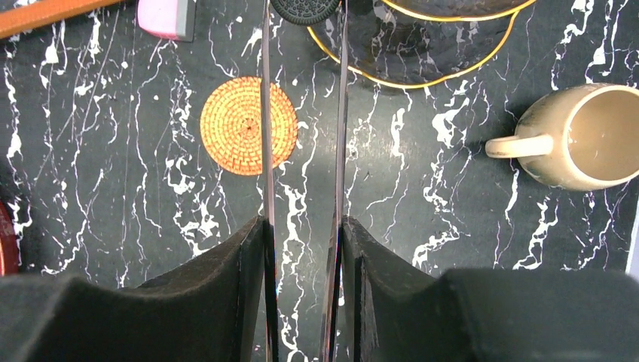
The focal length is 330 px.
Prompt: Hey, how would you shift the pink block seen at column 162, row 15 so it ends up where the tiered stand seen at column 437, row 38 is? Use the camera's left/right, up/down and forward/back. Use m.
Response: Right 0.291 m; down 0.013 m; forward 0.024 m

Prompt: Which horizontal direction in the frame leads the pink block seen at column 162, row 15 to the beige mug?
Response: Right

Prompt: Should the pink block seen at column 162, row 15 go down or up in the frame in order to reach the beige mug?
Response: Down

